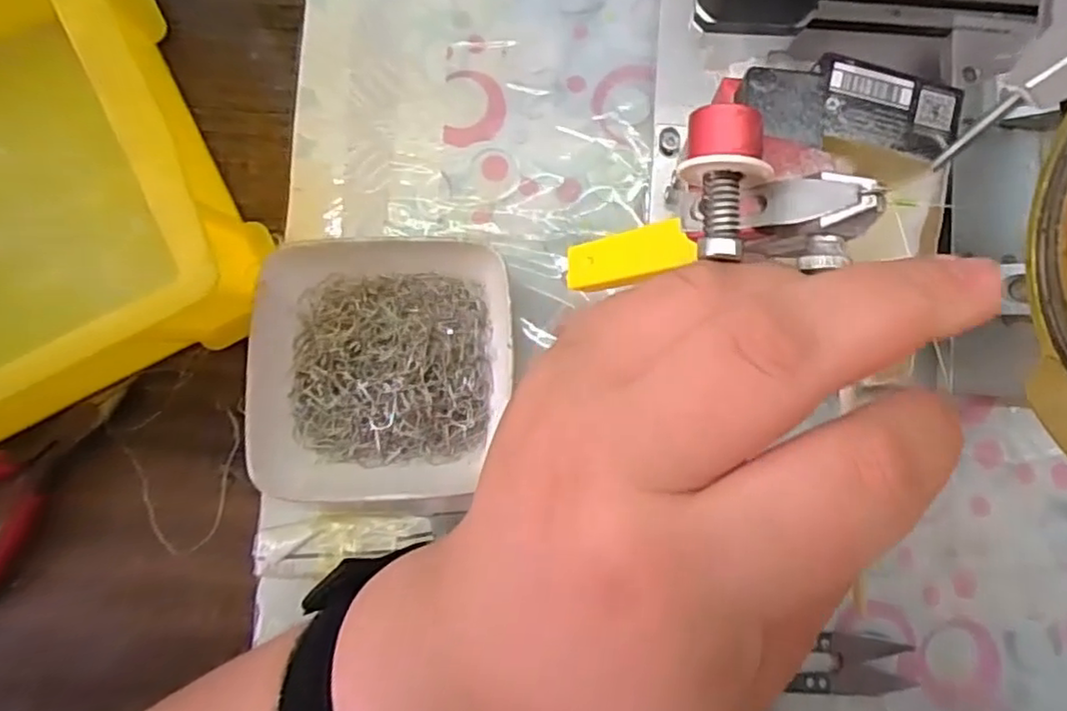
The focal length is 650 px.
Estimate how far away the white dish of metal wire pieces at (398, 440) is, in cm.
25.8
